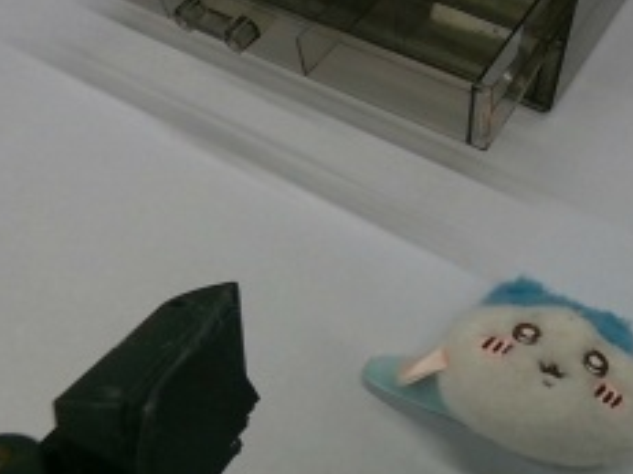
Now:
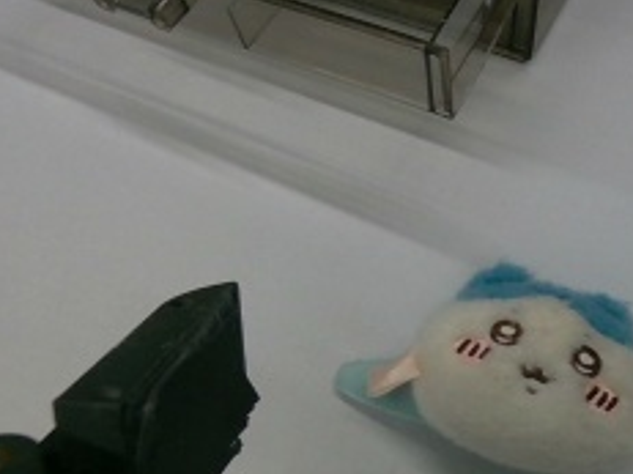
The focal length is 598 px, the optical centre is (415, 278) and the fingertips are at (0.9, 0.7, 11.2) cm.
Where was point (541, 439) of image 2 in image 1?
[553, 427]
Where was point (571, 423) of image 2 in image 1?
[581, 413]
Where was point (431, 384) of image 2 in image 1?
[457, 374]
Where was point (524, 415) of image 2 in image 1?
[540, 404]
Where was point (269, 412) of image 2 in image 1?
[299, 399]
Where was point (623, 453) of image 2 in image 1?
[625, 445]
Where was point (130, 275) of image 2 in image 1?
[173, 268]
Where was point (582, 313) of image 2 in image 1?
[592, 323]
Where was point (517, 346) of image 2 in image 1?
[536, 345]
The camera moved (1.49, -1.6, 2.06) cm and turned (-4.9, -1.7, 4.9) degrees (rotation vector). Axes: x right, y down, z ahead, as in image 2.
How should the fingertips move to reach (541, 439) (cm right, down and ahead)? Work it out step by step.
Same point in image 1: (553, 427)
Lens distortion: small
Without the rotation = (553, 427) rotated by (4.9, 1.7, -4.9) degrees = (579, 362)
Disparity in y = 362 - 439 = -77 px
Pixels from centre = 362 - 278 = 84 px
Depth = (focal length * move down - pixels from centre * move ahead) / disparity = (598 * (-1.6) - 84 * 2.06) / (-77) = (-956.8 - 173.04) / (-77) = -1129.84 / (-77) = 14.7 cm
Right of the camera = (x - centre x) * depth / focal length = (541 - 415) * 14.7 / 598 = 3.1 cm
Down from the camera = (y - centre y) * depth / focal length = (439 - 278) * 14.7 / 598 = 4.0 cm
From the fingertips = (right, down, depth) - fingertips = (3.1, 4.0, 14.7) - (0.9, 0.7, 11.2) = (2.2, 3.3, 3.5) cm
Between the fingers? no
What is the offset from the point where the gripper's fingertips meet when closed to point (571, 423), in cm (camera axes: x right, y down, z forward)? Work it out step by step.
Same point in image 1: (581, 413)
Lens distortion: small
Without the rotation = (581, 413) rotated by (4.9, 1.7, -4.9) degrees = (606, 346)
Disparity in y = 346 - 423 = -77 px
Pixels from centre = 346 - 278 = 68 px
Depth = (focal length * move down - pixels from centre * move ahead) / disparity = (598 * (-1.6) - 68 * 2.06) / (-77) = (-956.8 - 140.08) / (-77) = -1096.88 / (-77) = 14.2 cm
Right of the camera = (x - centre x) * depth / focal length = (571 - 415) * 14.2 / 598 = 3.7 cm
Down from the camera = (y - centre y) * depth / focal length = (423 - 278) * 14.2 / 598 = 3.4 cm
From the fingertips = (right, down, depth) - fingertips = (3.7, 3.4, 14.2) - (0.9, 0.7, 11.2) = (2.8, 2.7, 3.0) cm
Between the fingers? no
